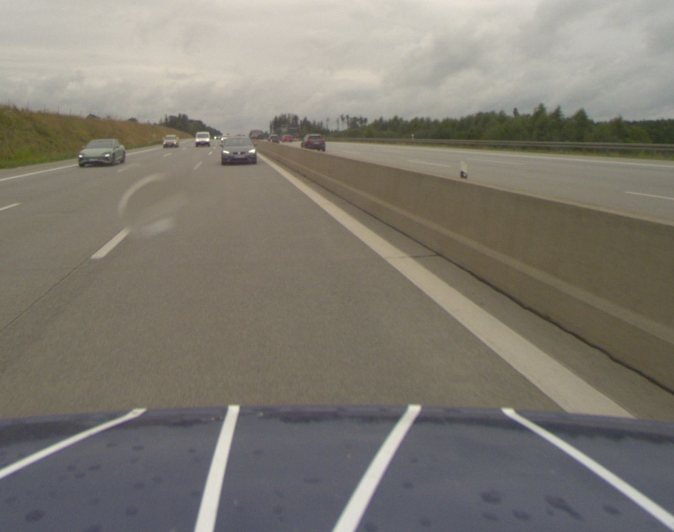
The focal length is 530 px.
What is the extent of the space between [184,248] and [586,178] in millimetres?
16862

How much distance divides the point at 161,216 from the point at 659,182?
621 inches

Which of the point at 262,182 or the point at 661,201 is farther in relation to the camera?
the point at 262,182

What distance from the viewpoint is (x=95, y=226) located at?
9555 mm

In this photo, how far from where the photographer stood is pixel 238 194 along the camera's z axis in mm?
13897

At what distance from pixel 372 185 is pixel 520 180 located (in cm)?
1116

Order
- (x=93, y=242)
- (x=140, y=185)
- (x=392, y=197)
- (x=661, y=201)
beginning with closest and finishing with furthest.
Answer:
1. (x=93, y=242)
2. (x=392, y=197)
3. (x=661, y=201)
4. (x=140, y=185)

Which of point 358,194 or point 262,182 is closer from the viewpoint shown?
point 358,194

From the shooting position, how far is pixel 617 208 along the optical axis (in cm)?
1342

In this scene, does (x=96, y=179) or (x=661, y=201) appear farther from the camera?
(x=96, y=179)

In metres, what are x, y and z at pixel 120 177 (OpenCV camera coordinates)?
(-8.63, -3.32, 19.97)

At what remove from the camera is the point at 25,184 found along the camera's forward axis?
1742 cm

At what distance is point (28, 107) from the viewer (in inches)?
1917

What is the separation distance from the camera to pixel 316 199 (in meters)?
12.8

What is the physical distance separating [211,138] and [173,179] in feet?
164

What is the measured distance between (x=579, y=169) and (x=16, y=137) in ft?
130

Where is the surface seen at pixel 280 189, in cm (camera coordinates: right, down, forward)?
(-164, -210, 1495)

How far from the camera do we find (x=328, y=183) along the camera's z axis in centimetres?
1419

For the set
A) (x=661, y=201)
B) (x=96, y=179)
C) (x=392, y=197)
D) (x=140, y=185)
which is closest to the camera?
(x=392, y=197)

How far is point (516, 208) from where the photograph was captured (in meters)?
13.5

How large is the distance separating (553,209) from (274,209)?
6382 millimetres

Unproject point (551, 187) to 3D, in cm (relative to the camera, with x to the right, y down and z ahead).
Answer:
(631, -252, 1770)

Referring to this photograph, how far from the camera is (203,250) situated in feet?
25.0
